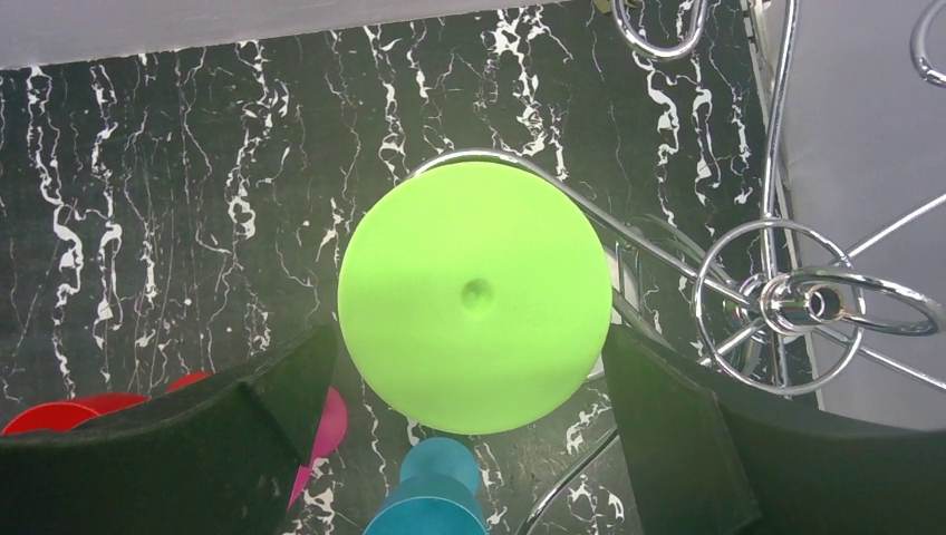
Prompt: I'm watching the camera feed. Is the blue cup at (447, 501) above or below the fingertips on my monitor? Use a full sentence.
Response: In the frame, the blue cup at (447, 501) is below the fingertips.

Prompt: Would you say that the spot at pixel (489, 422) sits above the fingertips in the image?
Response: No.

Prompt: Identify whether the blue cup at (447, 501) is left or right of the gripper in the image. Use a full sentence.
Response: To line up with the blue cup at (447, 501), the gripper must shift left.

